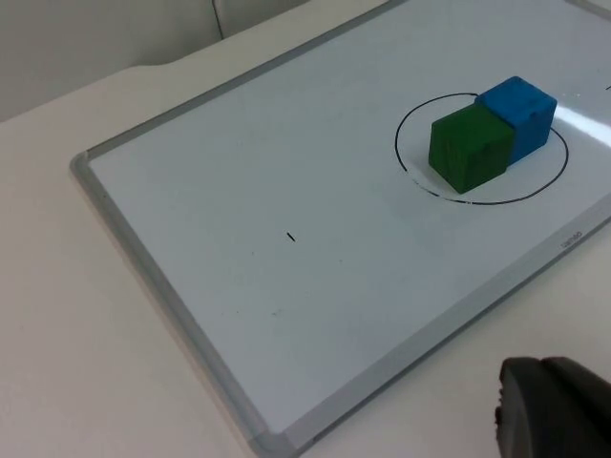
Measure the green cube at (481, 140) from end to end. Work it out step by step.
True size ≈ 7.4 cm
Endpoints: (431, 166), (510, 126)
Size in pixels = sqrt((510 - 431)^2 + (166 - 126)^2) = 89 px
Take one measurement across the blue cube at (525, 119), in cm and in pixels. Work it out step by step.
True size ≈ 6.6 cm
Endpoints: (505, 81), (540, 146)
Size in pixels = sqrt((540 - 505)^2 + (146 - 81)^2) = 74 px
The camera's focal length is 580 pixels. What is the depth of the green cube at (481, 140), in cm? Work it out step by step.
Depth = focal length * true size / size in pixels = 580 * 7.4 / 89 = 48.2 cm
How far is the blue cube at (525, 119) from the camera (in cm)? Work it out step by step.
Depth = focal length * true size / size in pixels = 580 * 6.6 / 74 = 51.7 cm
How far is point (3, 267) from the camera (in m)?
0.525
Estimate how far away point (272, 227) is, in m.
0.517
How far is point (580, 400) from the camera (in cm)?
9.8
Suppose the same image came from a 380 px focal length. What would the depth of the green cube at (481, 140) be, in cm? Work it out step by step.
Depth = focal length * true size / size in pixels = 380 * 7.4 / 89 = 31.6 cm
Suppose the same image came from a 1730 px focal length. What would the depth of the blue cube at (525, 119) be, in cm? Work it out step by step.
Depth = focal length * true size / size in pixels = 1730 * 6.6 / 74 = 154.3 cm
